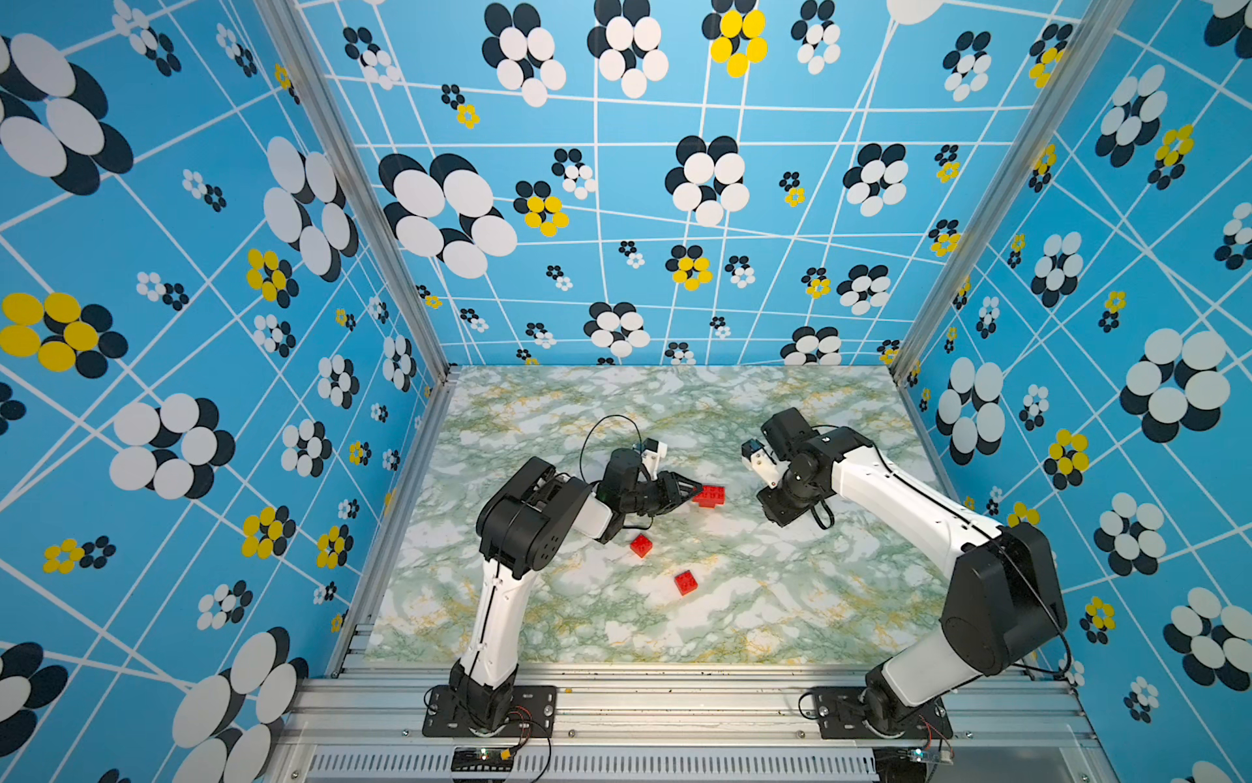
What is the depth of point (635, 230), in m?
0.98
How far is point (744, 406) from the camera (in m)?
1.15
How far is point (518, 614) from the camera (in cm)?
62.9
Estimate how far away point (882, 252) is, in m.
1.01
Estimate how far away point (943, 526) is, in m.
0.49
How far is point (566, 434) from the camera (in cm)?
110.2
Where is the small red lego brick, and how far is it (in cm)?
(686, 584), 86.3 cm
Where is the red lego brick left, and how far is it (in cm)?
(641, 545), 91.3 cm
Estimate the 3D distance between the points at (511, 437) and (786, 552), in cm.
64.1
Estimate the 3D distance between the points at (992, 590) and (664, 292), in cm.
83.7
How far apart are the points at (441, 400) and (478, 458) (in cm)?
23.3
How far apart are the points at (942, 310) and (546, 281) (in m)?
0.90
